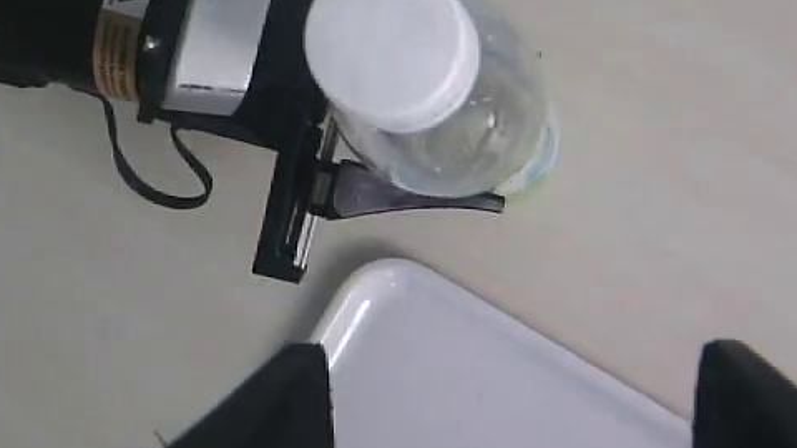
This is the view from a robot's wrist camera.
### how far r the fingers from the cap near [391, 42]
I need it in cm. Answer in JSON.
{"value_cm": 9.2}

